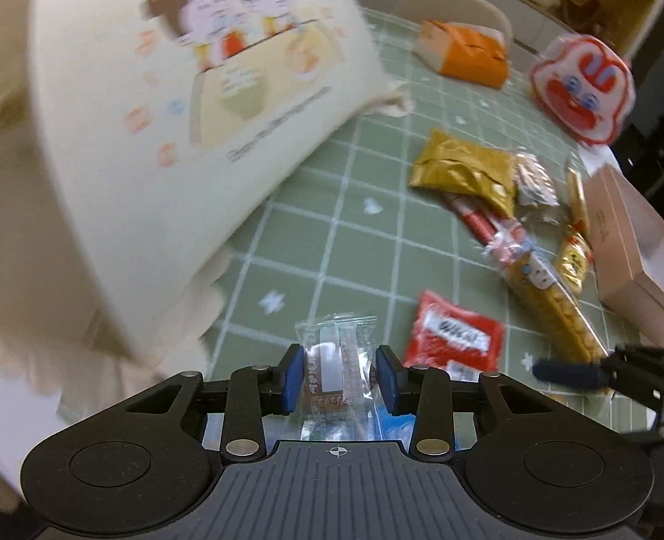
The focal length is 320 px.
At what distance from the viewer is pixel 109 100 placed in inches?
4.34

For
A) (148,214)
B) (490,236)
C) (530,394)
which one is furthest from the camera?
(490,236)

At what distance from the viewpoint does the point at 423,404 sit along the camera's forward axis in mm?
77

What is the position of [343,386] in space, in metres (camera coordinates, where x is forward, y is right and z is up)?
(0.137, 0.005, -0.051)

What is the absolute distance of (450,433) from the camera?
6.4 cm

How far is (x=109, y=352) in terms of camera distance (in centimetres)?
15.9

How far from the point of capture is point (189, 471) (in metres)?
0.050

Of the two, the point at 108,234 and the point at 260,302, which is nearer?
the point at 108,234

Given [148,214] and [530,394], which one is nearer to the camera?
[530,394]

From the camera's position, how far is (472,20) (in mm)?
746

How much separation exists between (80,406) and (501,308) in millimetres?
313

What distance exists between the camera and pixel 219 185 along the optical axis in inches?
7.11

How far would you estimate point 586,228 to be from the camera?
0.276m

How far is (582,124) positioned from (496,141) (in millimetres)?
295

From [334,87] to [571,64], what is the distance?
0.510 meters

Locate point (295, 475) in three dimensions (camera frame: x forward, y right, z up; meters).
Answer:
(0.052, -0.007, -0.039)

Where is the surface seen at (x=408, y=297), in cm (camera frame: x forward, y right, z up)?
(22.3, 5.3, -1.9)

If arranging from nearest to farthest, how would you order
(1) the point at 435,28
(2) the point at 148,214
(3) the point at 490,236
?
(2) the point at 148,214
(3) the point at 490,236
(1) the point at 435,28

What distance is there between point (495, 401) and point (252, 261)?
17.6 centimetres

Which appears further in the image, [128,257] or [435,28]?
[435,28]

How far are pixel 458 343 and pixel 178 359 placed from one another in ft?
0.583

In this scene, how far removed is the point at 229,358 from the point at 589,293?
35.1 cm

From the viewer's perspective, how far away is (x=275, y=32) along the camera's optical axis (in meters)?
0.181
